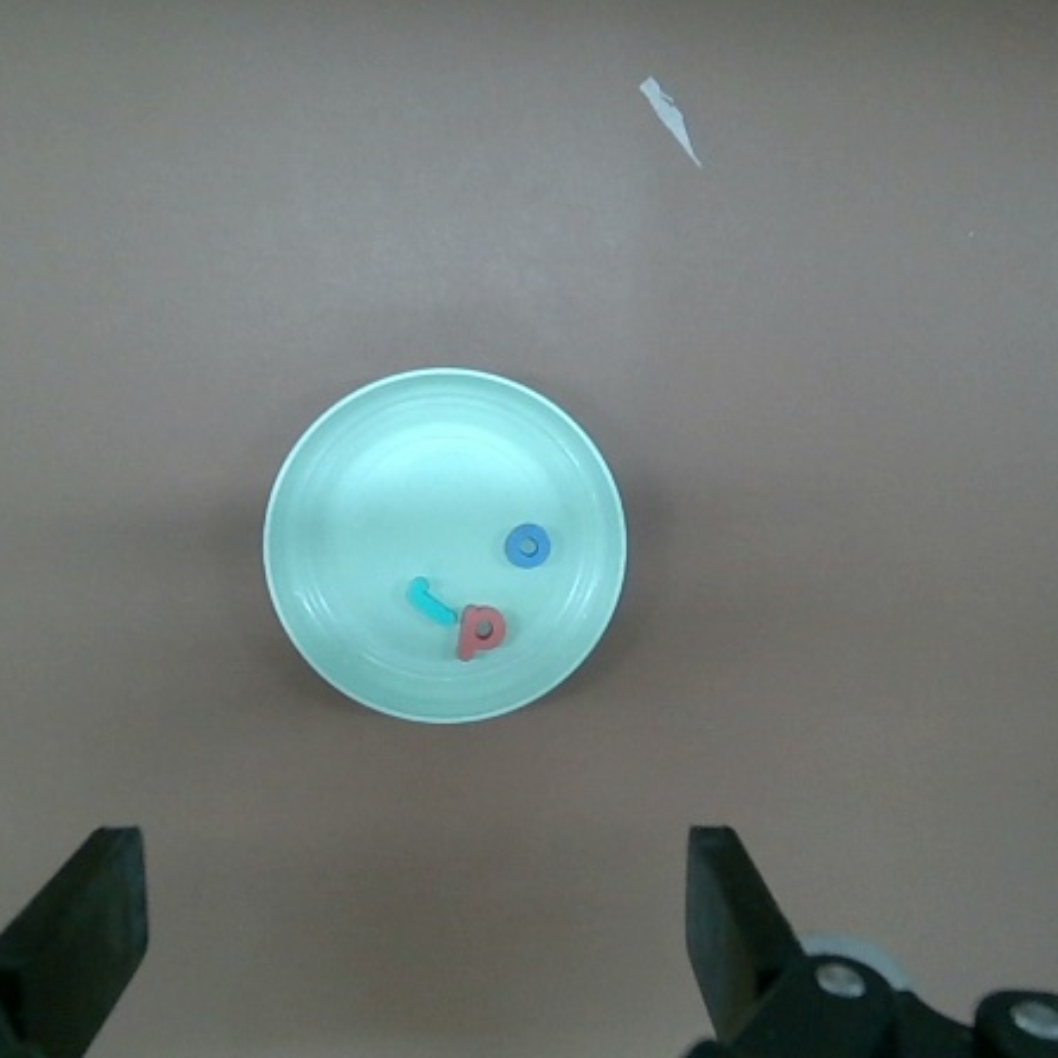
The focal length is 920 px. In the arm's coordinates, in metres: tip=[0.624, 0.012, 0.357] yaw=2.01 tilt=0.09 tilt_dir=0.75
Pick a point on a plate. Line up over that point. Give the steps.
Plate: pixel (447, 534)
Where the gripper would land: (440, 496)
Error right in the picture: about 0.003 m
Error up in the picture: about -0.022 m
Picture right, in the arm's axes = (cos(yaw), sin(yaw)) = (cos(2.01), sin(2.01)) = (-0.425, 0.905)
Picture up, in the arm's axes = (-sin(yaw), cos(yaw)) = (-0.905, -0.425)
Move = error right * picture right + error up * picture up = 0.003 * (-0.425, 0.905) + (-0.022) * (-0.905, -0.425) = (0.019, 0.012) m
New position = tip + move = (0.624, 0.012) + (0.019, 0.012) = (0.643, 0.024) m
Distance to move = sqrt(0.019^2 + 0.012^2) = 0.022 m
Lined up before the move (within 0.02 m)? 0.022 >= 0.02, so no
